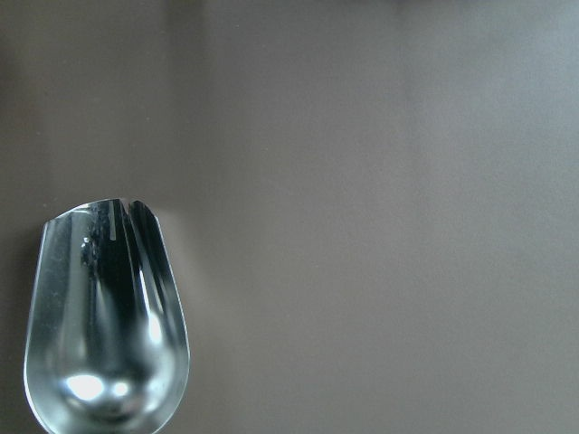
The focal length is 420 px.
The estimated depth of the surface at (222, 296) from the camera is 284 mm.
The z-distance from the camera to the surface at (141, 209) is 269 mm.
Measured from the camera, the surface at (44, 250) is 257 mm away.
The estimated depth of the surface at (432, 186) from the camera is 283 mm.
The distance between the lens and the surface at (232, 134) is 276 mm.
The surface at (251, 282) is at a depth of 284 mm.
